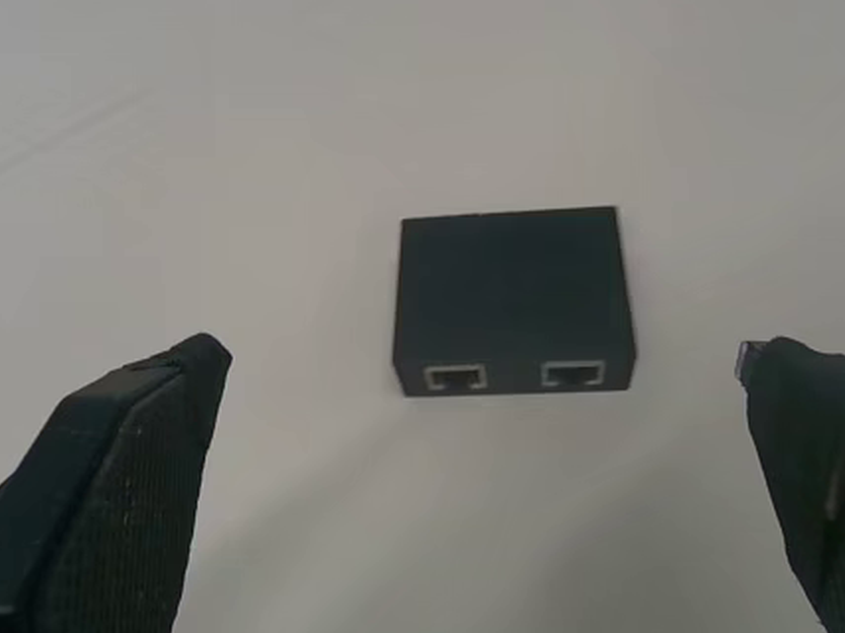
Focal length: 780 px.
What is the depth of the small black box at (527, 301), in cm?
17.4
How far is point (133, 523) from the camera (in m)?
0.07
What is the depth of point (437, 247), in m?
0.18
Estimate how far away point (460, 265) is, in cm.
18.1
